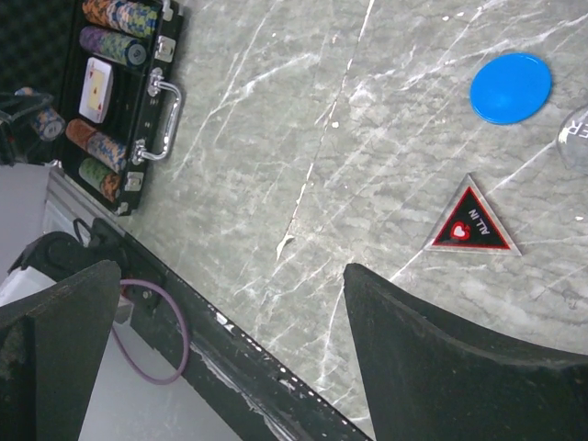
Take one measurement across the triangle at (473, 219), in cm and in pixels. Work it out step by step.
Real size ~ 5.1 cm
Endpoints: (472, 251), (476, 185)
Size in the image = sqrt((476 - 472)**2 + (251 - 185)**2) = 66 px
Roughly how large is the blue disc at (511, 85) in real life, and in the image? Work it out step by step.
Real size ~ 5.0 cm
Endpoints: (511, 53), (511, 123)
Size in the image = 123 - 53 = 70 px
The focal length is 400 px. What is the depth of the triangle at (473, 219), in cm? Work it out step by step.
Depth = focal length * real size / size in the image = 400 * 5.1 / 66 = 30.9 cm
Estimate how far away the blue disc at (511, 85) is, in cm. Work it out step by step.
Depth = focal length * real size / size in the image = 400 * 5.0 / 70 = 28.6 cm
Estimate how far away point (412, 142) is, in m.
0.337
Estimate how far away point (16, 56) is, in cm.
60.9
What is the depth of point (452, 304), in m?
0.322
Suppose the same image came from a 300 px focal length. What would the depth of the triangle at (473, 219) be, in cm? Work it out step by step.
Depth = focal length * real size / size in the image = 300 * 5.1 / 66 = 23.2 cm
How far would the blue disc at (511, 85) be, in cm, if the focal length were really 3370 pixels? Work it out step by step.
Depth = focal length * real size / size in the image = 3370 * 5.0 / 70 = 240.7 cm
